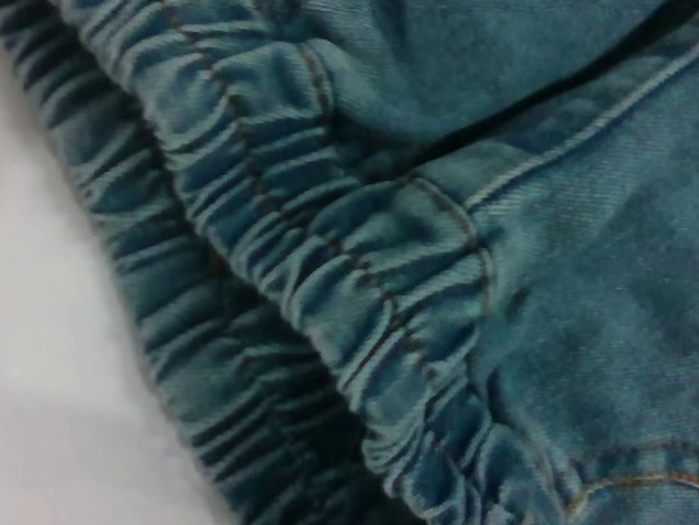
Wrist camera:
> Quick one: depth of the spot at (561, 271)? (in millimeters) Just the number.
239
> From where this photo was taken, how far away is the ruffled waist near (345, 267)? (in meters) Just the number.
0.193
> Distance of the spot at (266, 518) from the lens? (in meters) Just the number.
0.195
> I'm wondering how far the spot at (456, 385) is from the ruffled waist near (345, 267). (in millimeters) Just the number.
38
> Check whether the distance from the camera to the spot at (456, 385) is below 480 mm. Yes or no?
Yes.
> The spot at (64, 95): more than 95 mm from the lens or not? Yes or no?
Yes.
